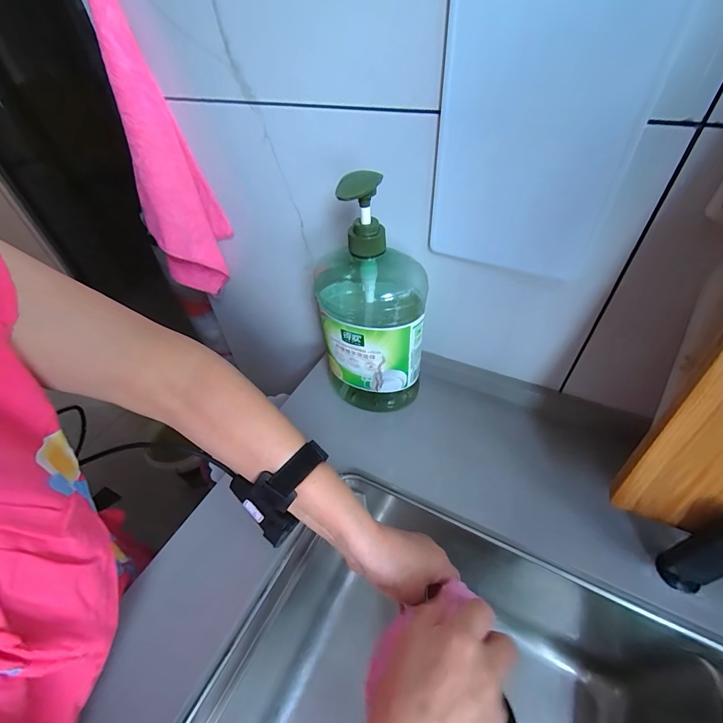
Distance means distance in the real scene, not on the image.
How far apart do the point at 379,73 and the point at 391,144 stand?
0.059 metres

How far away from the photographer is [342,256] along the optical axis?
1.263 ft

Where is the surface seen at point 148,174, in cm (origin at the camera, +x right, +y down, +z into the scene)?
(-26.6, -23.3, 44.4)

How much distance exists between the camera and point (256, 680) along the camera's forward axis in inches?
15.80

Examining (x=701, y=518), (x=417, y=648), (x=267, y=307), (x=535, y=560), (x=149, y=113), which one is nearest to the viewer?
(x=417, y=648)

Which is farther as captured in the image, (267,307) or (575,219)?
(267,307)

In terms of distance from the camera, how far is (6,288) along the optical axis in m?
0.195

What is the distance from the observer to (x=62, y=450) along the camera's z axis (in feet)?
0.819

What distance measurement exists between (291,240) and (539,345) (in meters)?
0.351

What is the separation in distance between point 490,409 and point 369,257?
0.262 m

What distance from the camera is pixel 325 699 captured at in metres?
0.423

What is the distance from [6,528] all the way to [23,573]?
0.025 metres

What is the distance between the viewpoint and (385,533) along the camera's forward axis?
0.302 m

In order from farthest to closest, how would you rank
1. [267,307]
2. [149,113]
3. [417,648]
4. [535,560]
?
[267,307] → [149,113] → [535,560] → [417,648]

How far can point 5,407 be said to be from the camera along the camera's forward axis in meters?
0.212

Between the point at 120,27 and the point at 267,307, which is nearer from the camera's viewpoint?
the point at 120,27

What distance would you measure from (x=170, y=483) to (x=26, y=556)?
1383 mm

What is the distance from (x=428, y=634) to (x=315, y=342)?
44.2 cm

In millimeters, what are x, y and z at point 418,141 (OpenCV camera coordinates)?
(55, -211, 341)

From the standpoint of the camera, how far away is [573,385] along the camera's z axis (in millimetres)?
423

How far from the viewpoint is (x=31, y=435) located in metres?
0.230

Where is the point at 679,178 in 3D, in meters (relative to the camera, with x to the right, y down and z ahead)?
(0.236, -0.135, 0.264)

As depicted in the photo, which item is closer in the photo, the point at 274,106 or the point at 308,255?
the point at 274,106
